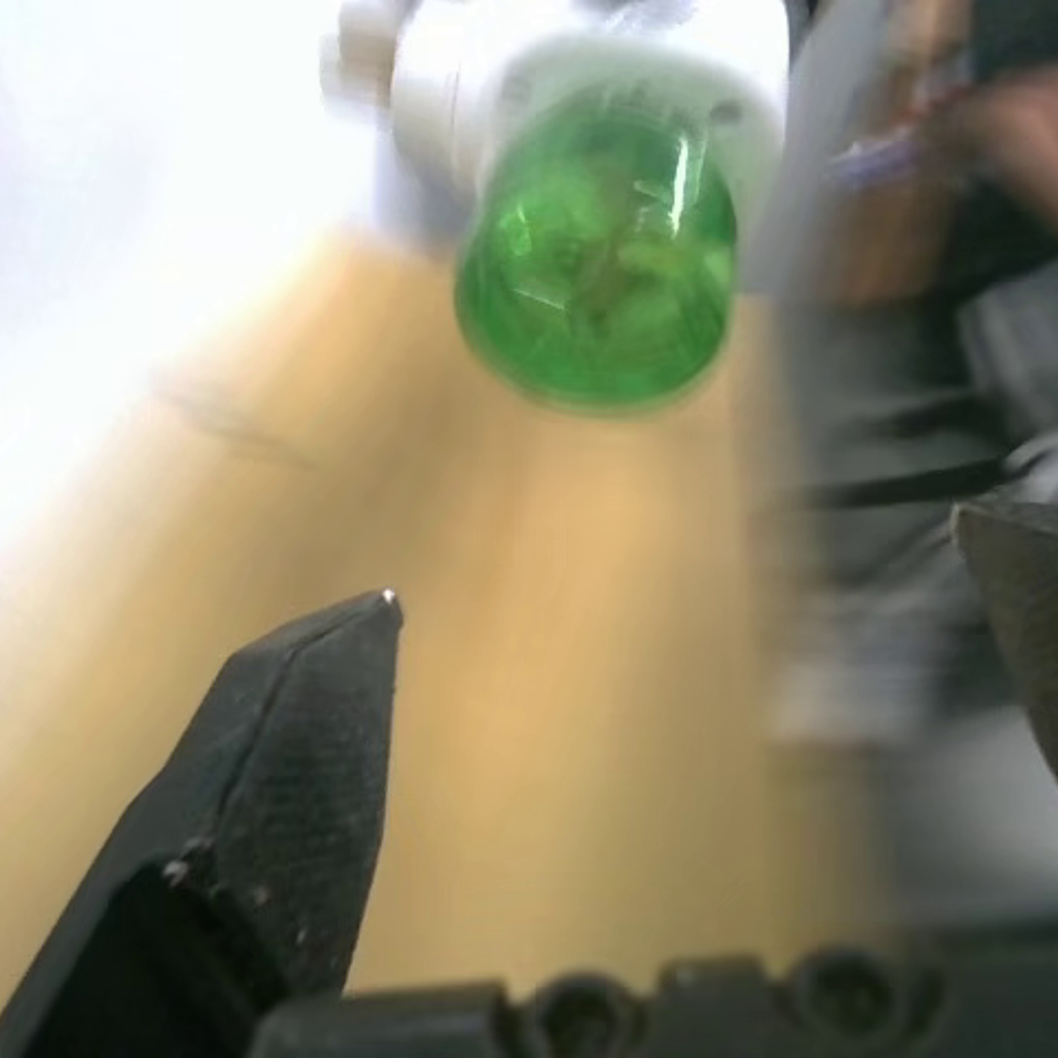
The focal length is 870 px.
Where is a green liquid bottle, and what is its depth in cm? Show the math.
Pixel: (594, 292)
Edges: (563, 404), (645, 108)
Apparent size = √((645 − 563)² + (404 − 108)²) = 307 px
True size ≈ 5.4 cm
Depth = focal length × true size ÷ apparent size = 870 × 5.4 ÷ 307 = 15.3 cm
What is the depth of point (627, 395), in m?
0.163
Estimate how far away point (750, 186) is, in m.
0.169
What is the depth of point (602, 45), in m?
0.152
